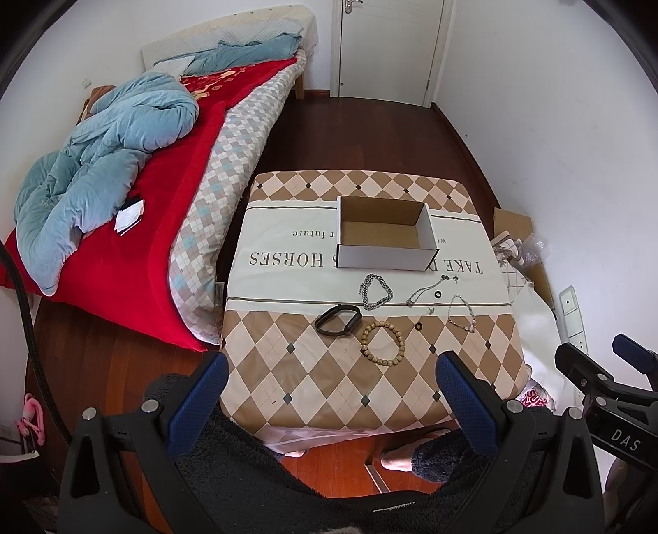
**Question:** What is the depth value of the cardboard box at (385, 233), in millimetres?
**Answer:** Depth: 512 mm.

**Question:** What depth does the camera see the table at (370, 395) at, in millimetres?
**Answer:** Somewhere near 361 mm.

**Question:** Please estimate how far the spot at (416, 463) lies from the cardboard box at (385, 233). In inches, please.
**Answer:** 23.0 in or so.

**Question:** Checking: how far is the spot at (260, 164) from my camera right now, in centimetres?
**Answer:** The spot at (260, 164) sits about 131.0 cm away.

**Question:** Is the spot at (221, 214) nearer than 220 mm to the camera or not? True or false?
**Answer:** False.

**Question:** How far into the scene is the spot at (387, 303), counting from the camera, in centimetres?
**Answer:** 43.7 cm from the camera.

